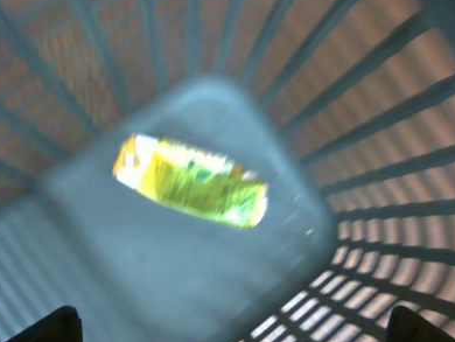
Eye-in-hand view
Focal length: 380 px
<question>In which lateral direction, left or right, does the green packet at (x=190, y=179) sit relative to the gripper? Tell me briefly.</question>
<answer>The green packet at (x=190, y=179) is positioned to the gripper's left.</answer>
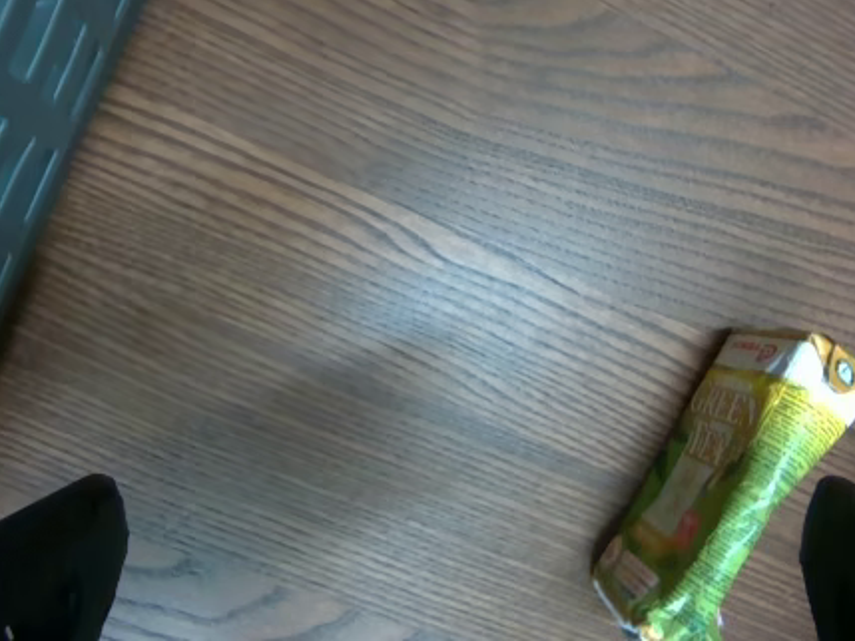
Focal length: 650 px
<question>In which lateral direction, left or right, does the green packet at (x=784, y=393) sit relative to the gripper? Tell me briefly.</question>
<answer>The green packet at (x=784, y=393) is positioned to the gripper's right.</answer>
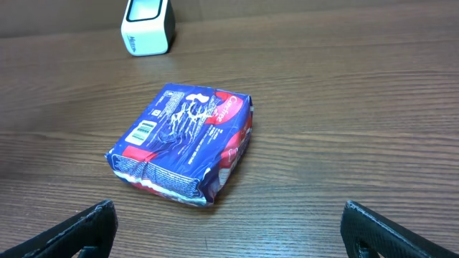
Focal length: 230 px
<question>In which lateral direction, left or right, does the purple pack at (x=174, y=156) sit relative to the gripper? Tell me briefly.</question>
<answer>The purple pack at (x=174, y=156) is positioned to the gripper's left.</answer>
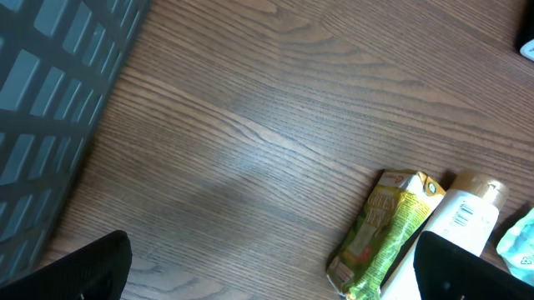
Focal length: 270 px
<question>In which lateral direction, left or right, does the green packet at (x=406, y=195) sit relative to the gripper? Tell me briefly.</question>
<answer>The green packet at (x=406, y=195) is positioned to the gripper's right.</answer>
